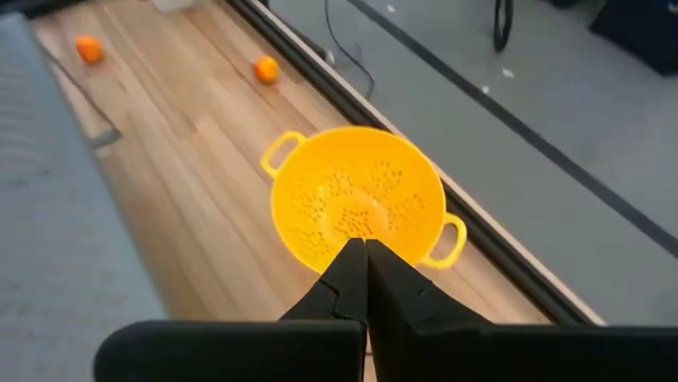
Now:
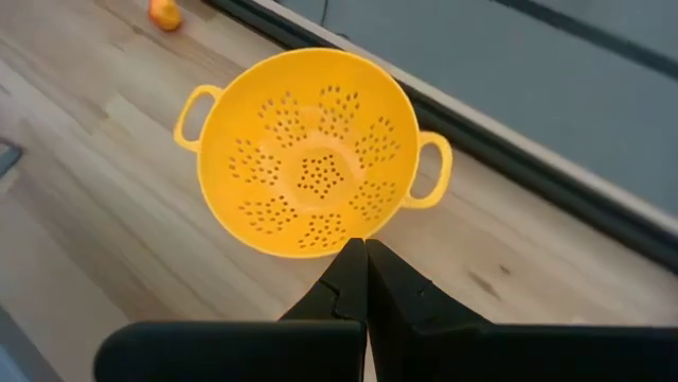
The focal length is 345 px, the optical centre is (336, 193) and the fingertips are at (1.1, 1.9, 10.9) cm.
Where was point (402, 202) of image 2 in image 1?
[422, 260]
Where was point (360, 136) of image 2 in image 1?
[394, 204]
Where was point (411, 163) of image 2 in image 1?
[434, 234]
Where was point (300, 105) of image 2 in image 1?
[355, 168]
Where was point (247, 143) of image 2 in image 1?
[307, 183]
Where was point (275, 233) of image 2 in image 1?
[311, 259]
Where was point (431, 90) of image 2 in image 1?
[457, 188]
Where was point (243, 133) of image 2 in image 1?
[307, 174]
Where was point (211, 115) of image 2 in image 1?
[292, 154]
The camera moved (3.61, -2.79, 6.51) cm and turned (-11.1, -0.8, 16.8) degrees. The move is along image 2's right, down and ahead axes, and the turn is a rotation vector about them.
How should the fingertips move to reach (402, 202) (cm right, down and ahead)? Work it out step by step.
In image 1: (422, 260)
Lens distortion: small
With the camera's turn undone = (422, 260) rotated by (11.1, 0.8, -16.8) degrees = (432, 165)
Parallax in y = 165 − 202 = -37 px
Pixels from centre = 165 − 193 = -28 px
Depth = (focal length × move down − pixels from centre × move ahead) / parallax = (345 × (-2.79) − (-28) × 6.51) / (-37) = (-962.55 − (-182.28)) / (-37) = -780.27 / (-37) = 21.1 cm
Right of the camera = (x − centre x) × depth / focal length = (402 − 336) × 21.1 / 345 = 4.0 cm
Down from the camera = (y − centre y) × depth / focal length = (202 − 193) × 21.1 / 345 = 0.6 cm
From the fingertips = (right, down, depth) − fingertips = (4.0, 0.6, 21.1) − (1.1, 1.9, 10.9) = (2.9, -1.3, 10.2) cm
Between the fingers? no
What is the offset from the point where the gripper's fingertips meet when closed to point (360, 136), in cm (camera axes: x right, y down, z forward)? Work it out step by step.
In image 1: (394, 204)
Lens distortion: small
With the camera's turn undone = (394, 204) rotated by (11.1, 0.8, -16.8) degrees = (391, 119)
Parallax in x = 391 − 360 = 31 px
Pixels from centre = 391 − 336 = 55 px
Depth = (focal length × move right − pixels from centre × move ahead) / parallax = (345 × 3.61 − 55 × 6.51) / 31 = (1245.45 − 358.05) / 31 = 887.4 / 31 = 28.6 cm
Right of the camera = (x − centre x) × depth / focal length = (360 − 336) × 28.6 / 345 = 2.0 cm
Down from the camera = (y − centre y) × depth / focal length = (136 − 193) × 28.6 / 345 = -4.7 cm
From the fingertips = (right, down, depth) − fingertips = (2.0, -4.7, 28.6) − (1.1, 1.9, 10.9) = (0.9, -6.6, 17.7) cm
Between the fingers? no
